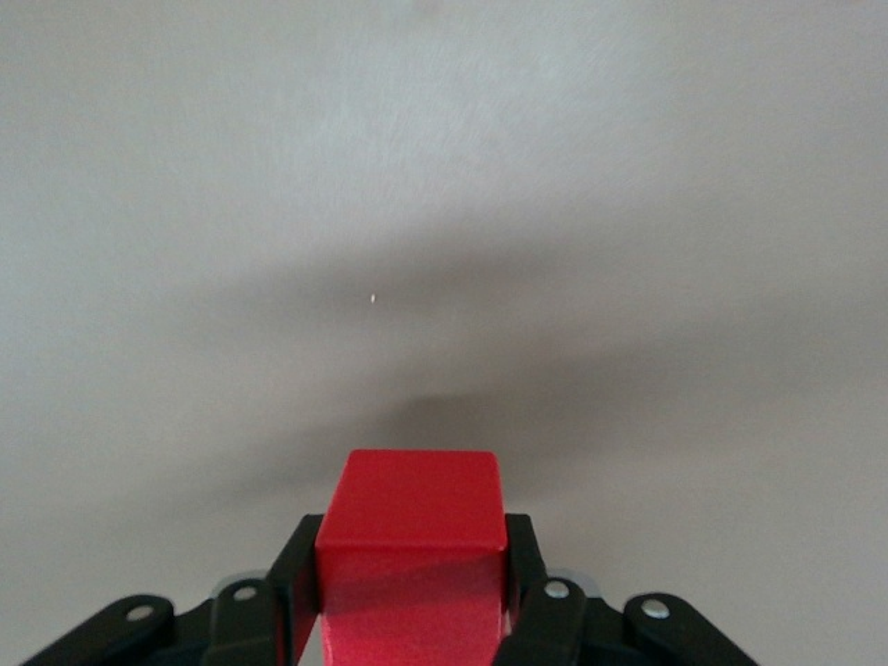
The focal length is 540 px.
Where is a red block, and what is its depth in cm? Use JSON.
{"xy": [411, 521], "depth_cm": 13.8}
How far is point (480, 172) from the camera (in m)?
0.220
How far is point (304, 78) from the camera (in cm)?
20.9
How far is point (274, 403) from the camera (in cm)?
24.7
